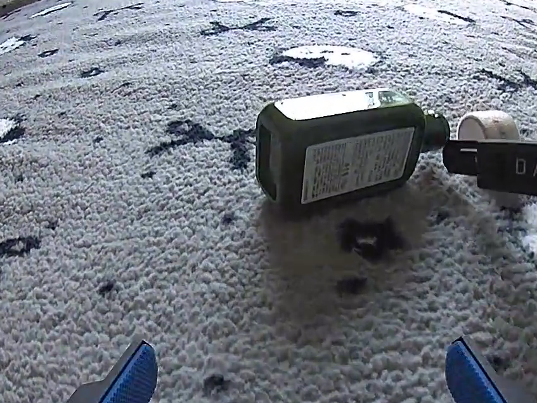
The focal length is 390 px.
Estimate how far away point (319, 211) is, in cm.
18.4
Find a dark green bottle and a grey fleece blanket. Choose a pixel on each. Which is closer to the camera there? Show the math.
Dark green bottle: pixel (326, 150), depth ≈ 15.8 cm
Grey fleece blanket: pixel (30, 187), depth ≈ 19.7 cm
Comparison: 15.8 < 19.7
Answer: dark green bottle
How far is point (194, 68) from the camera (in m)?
0.296
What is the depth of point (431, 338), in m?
0.138
